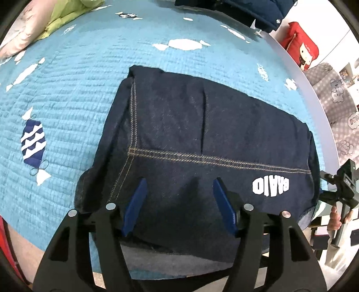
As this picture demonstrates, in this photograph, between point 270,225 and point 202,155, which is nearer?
point 270,225

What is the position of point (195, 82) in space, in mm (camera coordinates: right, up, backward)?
(25, 107, -209)

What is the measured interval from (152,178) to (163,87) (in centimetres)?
13.1

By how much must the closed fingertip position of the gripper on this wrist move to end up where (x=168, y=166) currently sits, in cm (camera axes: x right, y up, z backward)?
(-1.4, 1.2, -2.9)

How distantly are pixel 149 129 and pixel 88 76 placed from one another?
0.182 m

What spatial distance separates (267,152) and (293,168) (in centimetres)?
9.0

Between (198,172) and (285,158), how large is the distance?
0.184 m

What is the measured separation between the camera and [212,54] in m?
0.308

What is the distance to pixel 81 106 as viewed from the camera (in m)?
0.172

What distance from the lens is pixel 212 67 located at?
0.281 meters

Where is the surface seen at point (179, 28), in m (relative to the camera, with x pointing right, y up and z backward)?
(-0.004, 0.400, -0.340)

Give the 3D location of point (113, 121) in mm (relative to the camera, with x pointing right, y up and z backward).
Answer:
(-86, 32, -162)

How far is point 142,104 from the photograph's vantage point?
176mm

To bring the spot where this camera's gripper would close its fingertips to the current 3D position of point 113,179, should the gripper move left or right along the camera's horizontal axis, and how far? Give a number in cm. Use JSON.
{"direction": "left", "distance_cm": 7.7}

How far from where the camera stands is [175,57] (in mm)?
264

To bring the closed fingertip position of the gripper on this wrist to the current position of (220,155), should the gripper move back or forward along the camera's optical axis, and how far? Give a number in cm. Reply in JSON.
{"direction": "forward", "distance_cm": 4.7}

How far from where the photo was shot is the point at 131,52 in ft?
0.793

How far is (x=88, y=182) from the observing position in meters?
0.127

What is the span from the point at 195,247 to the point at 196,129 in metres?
0.153

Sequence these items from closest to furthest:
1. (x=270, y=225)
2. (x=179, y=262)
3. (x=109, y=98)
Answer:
(x=270, y=225)
(x=179, y=262)
(x=109, y=98)

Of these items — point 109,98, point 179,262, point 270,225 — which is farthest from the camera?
point 109,98

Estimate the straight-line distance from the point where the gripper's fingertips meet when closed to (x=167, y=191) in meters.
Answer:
0.029

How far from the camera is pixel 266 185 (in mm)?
178

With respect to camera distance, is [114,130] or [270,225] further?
[114,130]

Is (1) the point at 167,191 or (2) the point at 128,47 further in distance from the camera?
(2) the point at 128,47

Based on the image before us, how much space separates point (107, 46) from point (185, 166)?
0.339 meters

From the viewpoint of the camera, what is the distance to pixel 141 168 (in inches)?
6.01
